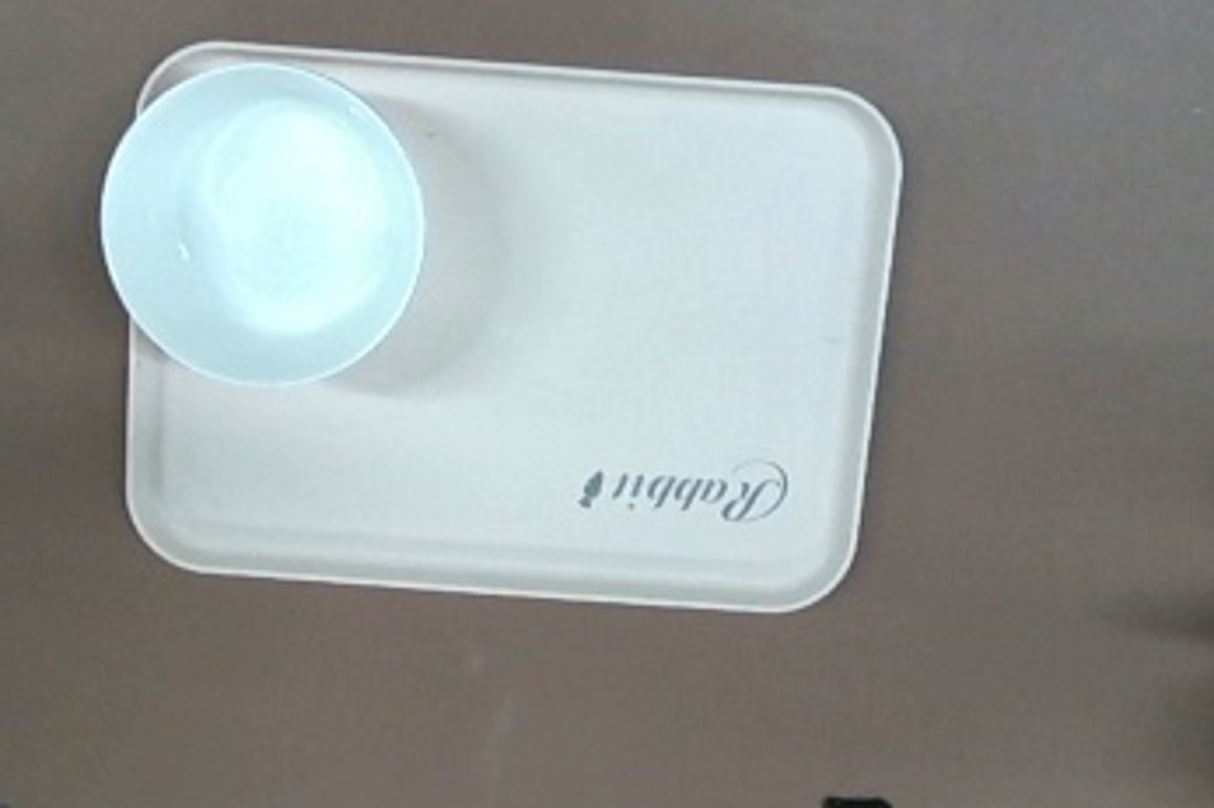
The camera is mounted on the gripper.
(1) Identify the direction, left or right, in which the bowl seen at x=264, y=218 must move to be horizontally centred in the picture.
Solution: right
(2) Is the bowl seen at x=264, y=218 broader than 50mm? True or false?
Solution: True
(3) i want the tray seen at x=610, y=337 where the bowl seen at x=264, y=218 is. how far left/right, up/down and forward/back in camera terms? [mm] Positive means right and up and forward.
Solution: (-140, +48, -21)
